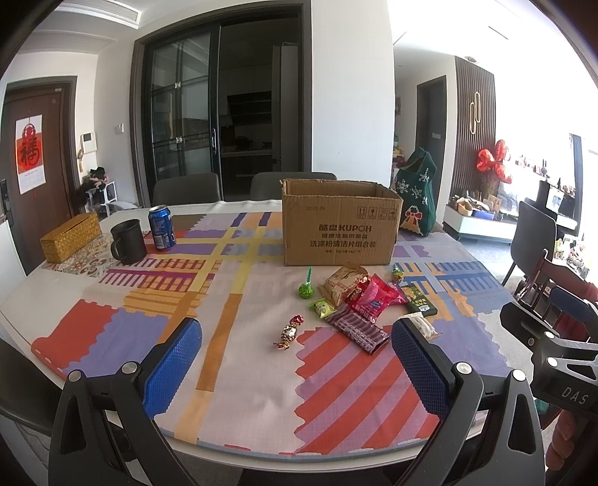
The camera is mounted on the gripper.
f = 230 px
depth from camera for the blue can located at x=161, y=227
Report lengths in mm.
499
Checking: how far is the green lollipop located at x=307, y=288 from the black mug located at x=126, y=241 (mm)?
442
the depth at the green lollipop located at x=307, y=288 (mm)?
368
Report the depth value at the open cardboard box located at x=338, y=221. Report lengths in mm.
412
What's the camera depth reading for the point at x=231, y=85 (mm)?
2816
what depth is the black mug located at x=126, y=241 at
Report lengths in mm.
446
